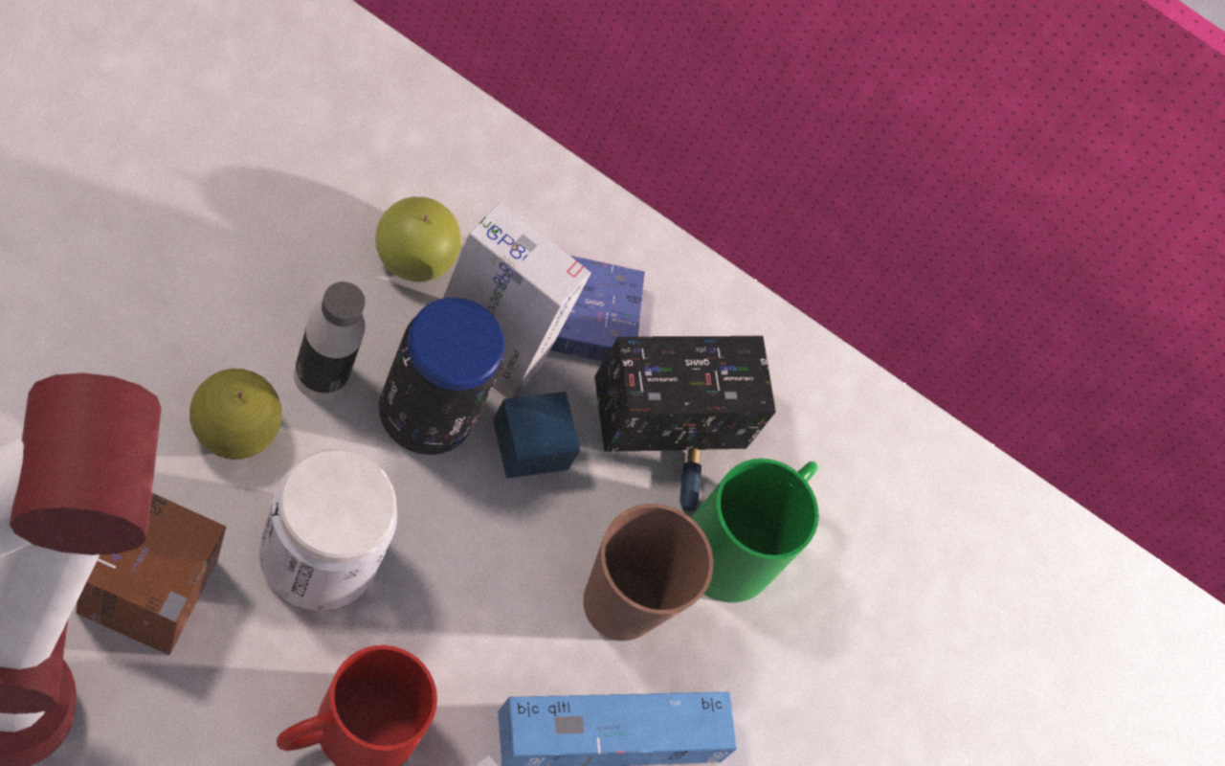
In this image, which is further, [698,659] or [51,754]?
[698,659]

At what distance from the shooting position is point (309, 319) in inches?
60.83

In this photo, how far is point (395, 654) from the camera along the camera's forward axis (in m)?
1.49

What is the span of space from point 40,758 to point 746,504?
0.56 metres

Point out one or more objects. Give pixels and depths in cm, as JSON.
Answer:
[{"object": "box", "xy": [683, 393], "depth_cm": 161.9}]

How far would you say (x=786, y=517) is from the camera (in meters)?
1.63

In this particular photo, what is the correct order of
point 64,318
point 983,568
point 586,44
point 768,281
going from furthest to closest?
point 768,281, point 586,44, point 983,568, point 64,318

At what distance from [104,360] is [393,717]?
1.145 ft

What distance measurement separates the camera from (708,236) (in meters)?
2.07

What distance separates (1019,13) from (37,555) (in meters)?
0.88

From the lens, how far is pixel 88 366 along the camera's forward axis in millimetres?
1588

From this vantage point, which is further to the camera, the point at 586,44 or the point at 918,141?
the point at 586,44

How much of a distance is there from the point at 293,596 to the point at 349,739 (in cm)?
13.3

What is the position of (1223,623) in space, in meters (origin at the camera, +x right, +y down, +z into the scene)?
(0.506, 0.199, 1.746)

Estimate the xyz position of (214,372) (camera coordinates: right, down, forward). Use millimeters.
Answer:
(-304, -8, 1612)

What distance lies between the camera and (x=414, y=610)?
157.4cm

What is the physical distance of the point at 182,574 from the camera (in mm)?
1462

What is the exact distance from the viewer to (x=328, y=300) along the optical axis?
1512 mm
